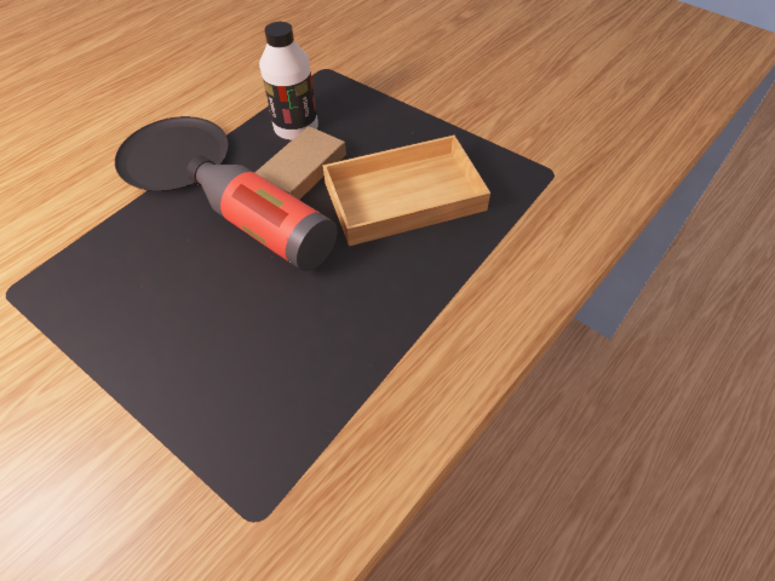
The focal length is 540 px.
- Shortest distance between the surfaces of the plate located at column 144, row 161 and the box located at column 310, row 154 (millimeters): 53
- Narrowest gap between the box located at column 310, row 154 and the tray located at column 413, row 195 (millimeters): 8
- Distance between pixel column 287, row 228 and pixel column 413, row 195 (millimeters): 162
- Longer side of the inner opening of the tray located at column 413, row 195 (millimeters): 152
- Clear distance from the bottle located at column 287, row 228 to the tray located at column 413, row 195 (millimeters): 10
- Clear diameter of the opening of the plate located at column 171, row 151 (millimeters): 131
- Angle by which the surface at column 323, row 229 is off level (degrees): 90
